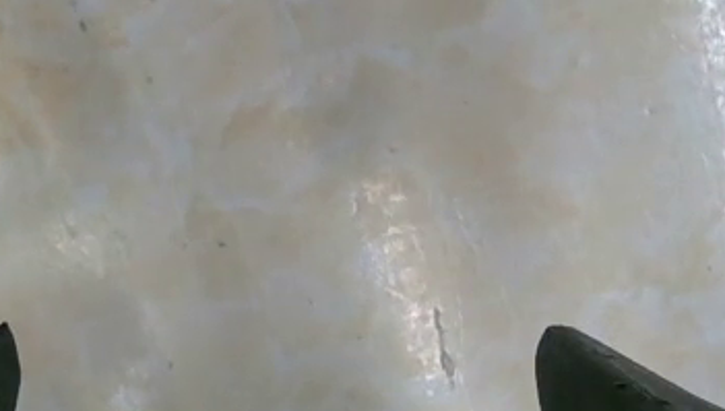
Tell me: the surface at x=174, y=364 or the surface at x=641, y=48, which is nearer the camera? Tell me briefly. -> That would be the surface at x=641, y=48.
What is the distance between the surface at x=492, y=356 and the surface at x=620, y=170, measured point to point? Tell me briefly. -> My estimate is 6.9 cm.
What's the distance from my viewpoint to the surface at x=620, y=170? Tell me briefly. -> Roughly 26.1 cm from the viewpoint.
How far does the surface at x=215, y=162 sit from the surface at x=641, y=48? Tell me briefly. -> Somewhere around 12.9 cm.
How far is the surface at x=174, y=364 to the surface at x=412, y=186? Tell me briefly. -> 10.2 cm or so.
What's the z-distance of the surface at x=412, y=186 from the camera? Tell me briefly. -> Approximately 27.2 cm.
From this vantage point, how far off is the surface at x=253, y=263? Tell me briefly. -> Approximately 28.6 cm.
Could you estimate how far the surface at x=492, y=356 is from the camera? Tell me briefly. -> Looks like 28.1 cm.
